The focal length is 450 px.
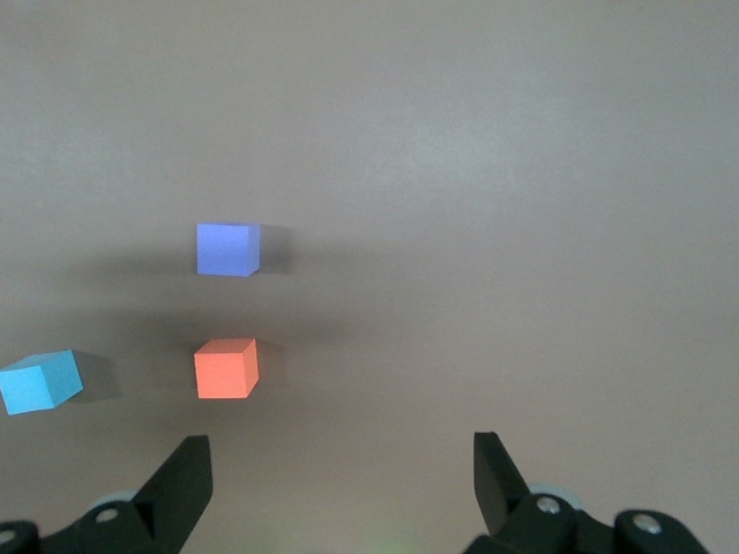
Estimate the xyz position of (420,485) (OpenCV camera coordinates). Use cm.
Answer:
(7.1, 30.2, 65.0)

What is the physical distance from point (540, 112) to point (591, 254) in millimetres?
192

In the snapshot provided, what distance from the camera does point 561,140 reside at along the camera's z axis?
55.0 cm

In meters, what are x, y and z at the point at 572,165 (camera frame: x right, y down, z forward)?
(0.250, -0.142, 0.556)

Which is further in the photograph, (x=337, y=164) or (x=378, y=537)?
(x=378, y=537)

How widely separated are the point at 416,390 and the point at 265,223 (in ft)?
1.002

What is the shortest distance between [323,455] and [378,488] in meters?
0.095

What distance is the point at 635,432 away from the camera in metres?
0.626

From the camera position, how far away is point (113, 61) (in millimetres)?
541

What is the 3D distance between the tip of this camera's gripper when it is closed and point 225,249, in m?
0.402

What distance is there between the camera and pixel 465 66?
1.754ft

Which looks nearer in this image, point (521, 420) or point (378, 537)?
point (521, 420)

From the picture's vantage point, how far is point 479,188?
563mm

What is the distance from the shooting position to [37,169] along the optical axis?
0.568m

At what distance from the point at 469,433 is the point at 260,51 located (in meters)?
0.572

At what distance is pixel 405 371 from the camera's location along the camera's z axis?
61.5 cm

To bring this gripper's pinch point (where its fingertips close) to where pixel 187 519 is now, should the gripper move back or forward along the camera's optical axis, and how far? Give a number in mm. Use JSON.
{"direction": "back", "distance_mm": 37}

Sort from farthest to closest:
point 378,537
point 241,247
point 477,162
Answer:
point 378,537 > point 477,162 > point 241,247

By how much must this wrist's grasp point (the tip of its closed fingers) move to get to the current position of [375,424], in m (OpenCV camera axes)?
(0.016, 0.146, 0.468)

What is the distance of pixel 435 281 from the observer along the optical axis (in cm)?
58.9

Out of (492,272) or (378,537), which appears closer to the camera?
(492,272)

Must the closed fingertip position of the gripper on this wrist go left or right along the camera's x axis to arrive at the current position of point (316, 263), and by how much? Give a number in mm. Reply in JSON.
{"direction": "left", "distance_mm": 62}

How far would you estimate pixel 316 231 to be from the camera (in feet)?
1.896

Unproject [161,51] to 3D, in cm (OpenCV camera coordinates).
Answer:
(-25.7, -27.6, 53.7)

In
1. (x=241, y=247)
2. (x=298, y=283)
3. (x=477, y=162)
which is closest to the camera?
(x=241, y=247)

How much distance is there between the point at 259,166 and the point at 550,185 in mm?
367

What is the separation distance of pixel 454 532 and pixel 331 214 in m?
0.504
